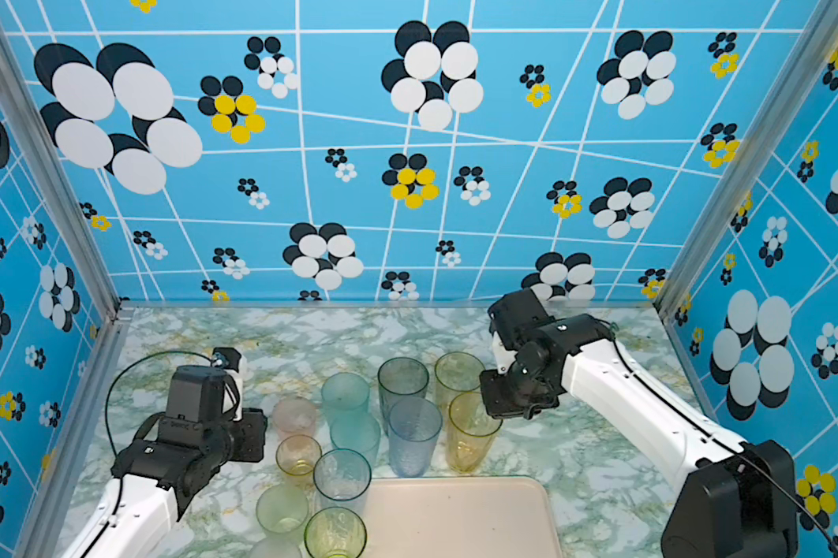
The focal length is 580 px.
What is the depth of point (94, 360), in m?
1.194
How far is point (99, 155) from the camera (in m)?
0.999
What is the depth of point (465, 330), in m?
1.186
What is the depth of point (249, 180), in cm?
105.4
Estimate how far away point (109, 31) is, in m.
0.855
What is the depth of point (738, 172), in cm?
99.6
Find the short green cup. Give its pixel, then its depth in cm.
(282, 507), 93.5 cm
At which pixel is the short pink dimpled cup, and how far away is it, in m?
(293, 415), 1.014 m
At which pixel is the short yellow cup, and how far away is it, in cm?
(297, 455), 97.3 cm
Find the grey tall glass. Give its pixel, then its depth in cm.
(403, 377), 96.4 cm
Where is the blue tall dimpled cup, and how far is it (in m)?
(412, 420), 0.945 m
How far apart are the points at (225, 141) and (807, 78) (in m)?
0.901
